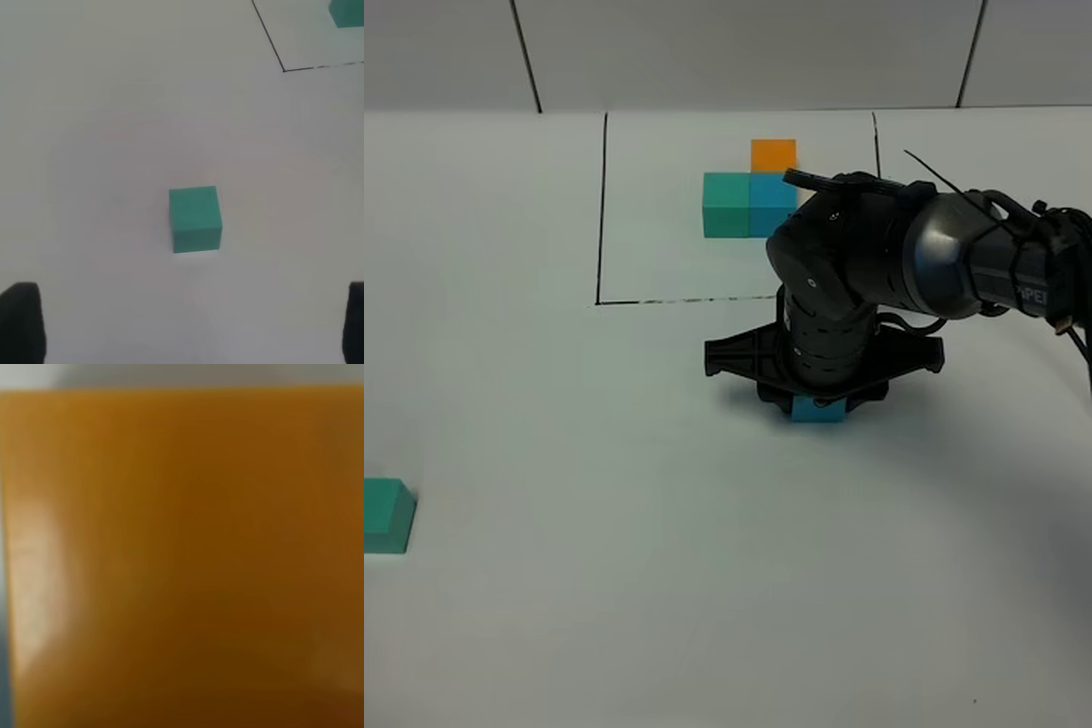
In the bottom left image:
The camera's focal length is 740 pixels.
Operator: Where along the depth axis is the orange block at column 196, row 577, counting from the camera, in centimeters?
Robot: Roughly 9.5 centimetres from the viewpoint.
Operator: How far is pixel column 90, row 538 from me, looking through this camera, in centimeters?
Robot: The depth is 9.3 centimetres.
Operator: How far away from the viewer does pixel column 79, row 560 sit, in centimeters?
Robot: It's 9.3 centimetres away.
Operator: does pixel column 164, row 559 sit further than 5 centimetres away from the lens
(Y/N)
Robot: Y
